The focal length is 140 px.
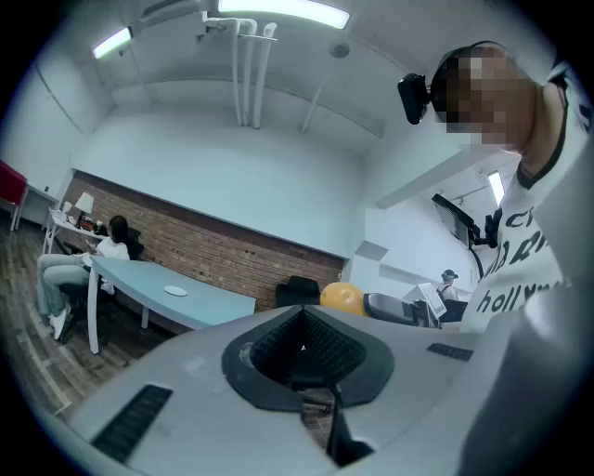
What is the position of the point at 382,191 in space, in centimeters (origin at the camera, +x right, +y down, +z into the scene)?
(99.5, -56.5, 149.3)

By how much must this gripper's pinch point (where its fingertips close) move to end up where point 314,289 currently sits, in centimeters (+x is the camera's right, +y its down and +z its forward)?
(13.7, 47.5, 126.7)

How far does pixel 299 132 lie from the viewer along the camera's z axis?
181.0 cm

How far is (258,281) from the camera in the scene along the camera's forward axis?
141.0 centimetres

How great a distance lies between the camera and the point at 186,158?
1.280m

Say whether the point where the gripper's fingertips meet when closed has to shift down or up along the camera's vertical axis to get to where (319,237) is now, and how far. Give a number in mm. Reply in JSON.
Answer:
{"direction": "up", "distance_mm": 59}

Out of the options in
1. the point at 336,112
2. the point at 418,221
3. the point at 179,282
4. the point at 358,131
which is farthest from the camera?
the point at 418,221

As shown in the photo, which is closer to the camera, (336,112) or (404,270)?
(336,112)

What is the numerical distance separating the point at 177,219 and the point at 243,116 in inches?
60.87

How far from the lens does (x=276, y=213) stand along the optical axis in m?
1.477

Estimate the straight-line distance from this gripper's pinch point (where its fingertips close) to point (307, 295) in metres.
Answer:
1.353

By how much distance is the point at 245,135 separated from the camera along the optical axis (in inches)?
61.24

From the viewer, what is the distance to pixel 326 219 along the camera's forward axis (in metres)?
1.633

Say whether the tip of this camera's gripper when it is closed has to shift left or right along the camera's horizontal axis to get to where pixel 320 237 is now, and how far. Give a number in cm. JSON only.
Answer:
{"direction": "right", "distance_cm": 22.6}

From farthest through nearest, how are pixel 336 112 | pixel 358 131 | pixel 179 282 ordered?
pixel 358 131, pixel 336 112, pixel 179 282

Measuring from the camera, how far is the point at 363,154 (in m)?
2.017

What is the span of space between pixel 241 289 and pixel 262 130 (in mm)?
2066

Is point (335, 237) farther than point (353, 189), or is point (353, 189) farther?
point (353, 189)

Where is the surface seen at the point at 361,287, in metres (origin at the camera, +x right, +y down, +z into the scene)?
(0.717, 0.581, 1.506)

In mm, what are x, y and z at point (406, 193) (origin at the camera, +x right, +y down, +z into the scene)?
(1162, -485, 1283)

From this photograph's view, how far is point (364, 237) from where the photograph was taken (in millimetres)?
1462

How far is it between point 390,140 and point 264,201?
1.851 meters

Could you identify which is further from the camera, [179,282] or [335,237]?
[335,237]

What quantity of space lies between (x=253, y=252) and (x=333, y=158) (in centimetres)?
171.8

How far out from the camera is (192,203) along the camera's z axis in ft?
4.056

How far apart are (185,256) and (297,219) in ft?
4.221

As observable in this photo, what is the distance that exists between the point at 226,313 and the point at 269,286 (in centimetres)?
70.0
